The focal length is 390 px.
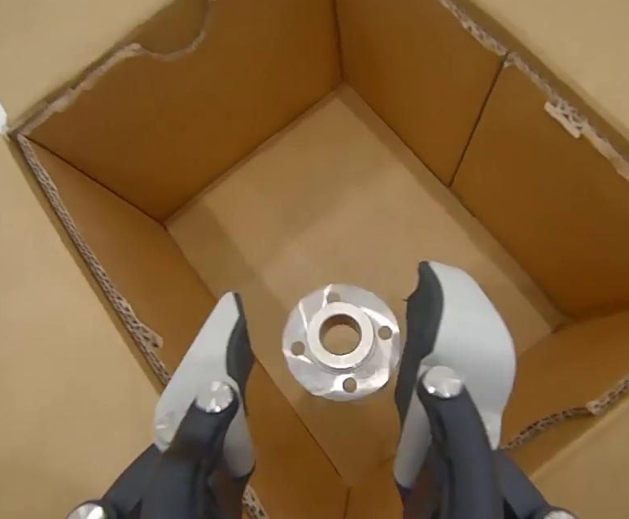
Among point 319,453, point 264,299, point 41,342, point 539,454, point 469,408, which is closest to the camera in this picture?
point 469,408

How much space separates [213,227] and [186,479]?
0.310 m

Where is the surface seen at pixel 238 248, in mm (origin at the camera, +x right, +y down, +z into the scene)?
(-71, -9, 354)

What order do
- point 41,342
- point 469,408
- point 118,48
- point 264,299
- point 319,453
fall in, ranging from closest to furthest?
point 469,408, point 41,342, point 118,48, point 319,453, point 264,299

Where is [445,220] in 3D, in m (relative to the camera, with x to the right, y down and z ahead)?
(0.109, -0.033, 0.330)

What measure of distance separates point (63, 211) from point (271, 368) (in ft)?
0.614

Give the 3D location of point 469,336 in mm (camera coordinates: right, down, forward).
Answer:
(37, 19, 92)

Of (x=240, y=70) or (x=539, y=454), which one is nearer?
(x=539, y=454)

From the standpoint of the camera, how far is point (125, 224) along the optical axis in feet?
0.902

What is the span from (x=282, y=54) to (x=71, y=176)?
172 millimetres

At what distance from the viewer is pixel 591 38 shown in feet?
0.584

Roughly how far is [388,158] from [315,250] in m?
0.107

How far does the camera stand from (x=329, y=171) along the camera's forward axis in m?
0.358

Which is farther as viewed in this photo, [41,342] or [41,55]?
[41,55]

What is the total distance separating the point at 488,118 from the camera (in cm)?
24.2

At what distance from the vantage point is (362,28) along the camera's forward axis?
28.7cm

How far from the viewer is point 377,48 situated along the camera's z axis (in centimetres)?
29.3

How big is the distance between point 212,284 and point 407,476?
29.2cm

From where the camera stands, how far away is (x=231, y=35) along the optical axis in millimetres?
264

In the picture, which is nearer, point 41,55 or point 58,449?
point 58,449

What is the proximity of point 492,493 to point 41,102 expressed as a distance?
280 mm

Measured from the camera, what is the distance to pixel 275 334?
328mm

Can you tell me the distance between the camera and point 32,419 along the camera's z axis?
0.168 meters
